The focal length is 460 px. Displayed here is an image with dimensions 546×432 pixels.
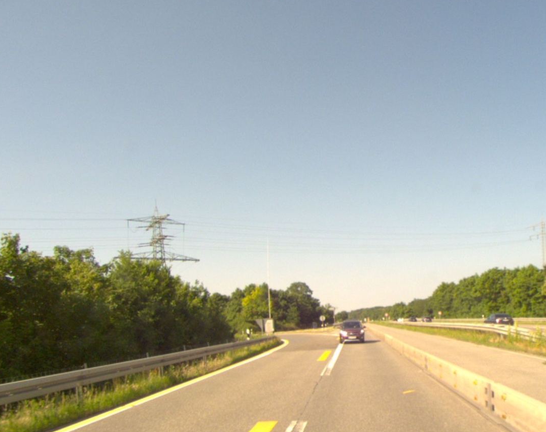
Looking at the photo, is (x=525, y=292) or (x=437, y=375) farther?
(x=525, y=292)

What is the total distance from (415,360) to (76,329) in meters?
12.4

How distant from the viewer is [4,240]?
1672 centimetres

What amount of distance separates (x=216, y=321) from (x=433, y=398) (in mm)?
28718

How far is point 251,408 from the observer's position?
8665 mm

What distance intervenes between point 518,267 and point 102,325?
68653 mm

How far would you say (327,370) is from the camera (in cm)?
1457

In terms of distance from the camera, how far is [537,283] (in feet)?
195

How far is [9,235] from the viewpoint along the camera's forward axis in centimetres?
1671

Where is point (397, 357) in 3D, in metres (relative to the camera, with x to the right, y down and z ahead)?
(5.09, 5.64, 17.57)

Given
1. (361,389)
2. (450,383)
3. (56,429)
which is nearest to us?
(56,429)

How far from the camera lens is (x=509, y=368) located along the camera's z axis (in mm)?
12020

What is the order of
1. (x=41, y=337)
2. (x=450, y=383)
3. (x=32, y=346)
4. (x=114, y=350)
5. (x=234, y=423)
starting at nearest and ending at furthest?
(x=234, y=423)
(x=450, y=383)
(x=32, y=346)
(x=41, y=337)
(x=114, y=350)

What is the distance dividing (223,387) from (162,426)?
14.7 feet

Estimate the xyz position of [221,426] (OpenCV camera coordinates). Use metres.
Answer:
(-0.84, 3.42, 7.31)

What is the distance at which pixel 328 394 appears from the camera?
32.1 feet

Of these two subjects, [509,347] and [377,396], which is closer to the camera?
[377,396]

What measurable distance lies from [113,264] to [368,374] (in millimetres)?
16295

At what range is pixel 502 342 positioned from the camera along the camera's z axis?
19.8 meters

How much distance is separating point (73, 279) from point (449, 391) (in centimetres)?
1652

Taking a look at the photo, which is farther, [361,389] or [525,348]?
[525,348]

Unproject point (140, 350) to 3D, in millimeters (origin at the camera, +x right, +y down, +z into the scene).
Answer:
(-6149, 6454, 22608)

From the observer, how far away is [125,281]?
23470 mm
